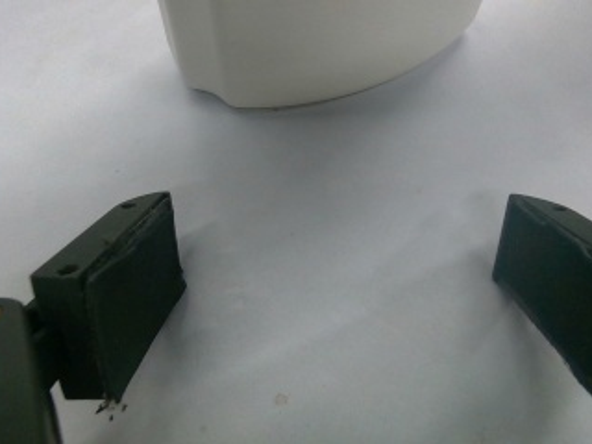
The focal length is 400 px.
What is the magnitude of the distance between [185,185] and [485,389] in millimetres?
94

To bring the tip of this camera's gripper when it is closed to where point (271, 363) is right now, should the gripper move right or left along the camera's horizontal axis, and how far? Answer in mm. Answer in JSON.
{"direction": "left", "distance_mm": 20}

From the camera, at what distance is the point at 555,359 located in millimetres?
93

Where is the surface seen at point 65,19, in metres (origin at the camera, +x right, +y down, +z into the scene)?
(-0.080, -0.071, 0.143)

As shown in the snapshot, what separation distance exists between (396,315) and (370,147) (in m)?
0.050

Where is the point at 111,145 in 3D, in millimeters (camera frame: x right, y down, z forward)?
(-55, -23, 122)

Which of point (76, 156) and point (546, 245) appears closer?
point (546, 245)

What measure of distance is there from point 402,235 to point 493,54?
0.252 feet

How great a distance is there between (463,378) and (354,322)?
0.029 metres

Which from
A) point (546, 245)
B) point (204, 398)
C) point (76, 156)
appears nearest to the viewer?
point (546, 245)

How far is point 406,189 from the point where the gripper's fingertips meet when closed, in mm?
21

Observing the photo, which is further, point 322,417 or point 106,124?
point 106,124

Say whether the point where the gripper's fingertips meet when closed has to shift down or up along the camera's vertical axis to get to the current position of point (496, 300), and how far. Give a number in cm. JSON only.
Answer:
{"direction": "down", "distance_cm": 1.8}

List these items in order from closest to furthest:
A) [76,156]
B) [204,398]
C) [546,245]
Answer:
[546,245], [204,398], [76,156]

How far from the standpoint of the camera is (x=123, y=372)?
0.071 m

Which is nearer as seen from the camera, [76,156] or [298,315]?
[298,315]

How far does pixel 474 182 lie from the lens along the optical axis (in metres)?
0.114

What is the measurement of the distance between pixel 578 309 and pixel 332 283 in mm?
54

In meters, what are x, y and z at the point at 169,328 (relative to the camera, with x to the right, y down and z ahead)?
(-0.030, 0.025, 0.096)

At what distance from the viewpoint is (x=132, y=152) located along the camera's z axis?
120 millimetres

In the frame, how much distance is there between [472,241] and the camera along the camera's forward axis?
0.107 meters

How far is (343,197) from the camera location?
4.45 inches

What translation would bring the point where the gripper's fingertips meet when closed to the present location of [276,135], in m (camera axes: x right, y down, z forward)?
(-0.020, -0.028, 0.011)

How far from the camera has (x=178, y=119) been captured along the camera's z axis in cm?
12.5

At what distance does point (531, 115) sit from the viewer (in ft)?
0.405

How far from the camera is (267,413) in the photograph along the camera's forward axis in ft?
0.300

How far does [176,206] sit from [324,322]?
52 mm
